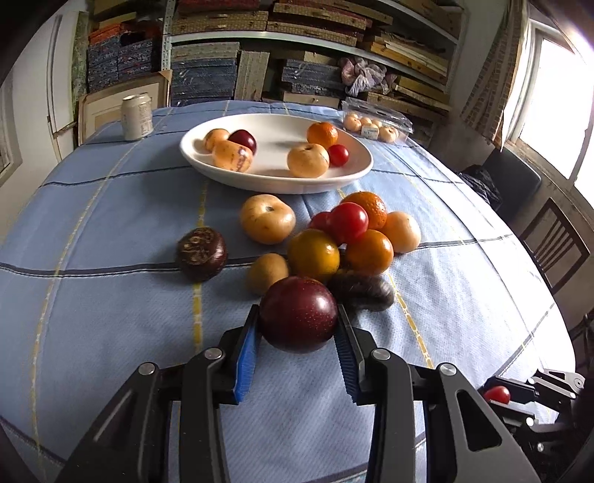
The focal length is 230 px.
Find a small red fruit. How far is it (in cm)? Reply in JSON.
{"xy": [347, 220], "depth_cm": 15.3}
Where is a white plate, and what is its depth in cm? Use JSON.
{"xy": [277, 133], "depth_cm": 35.5}
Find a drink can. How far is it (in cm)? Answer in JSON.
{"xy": [137, 114], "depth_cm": 27.9}
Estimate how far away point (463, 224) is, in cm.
28.4
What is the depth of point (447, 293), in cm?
18.7
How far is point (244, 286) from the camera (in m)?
0.16
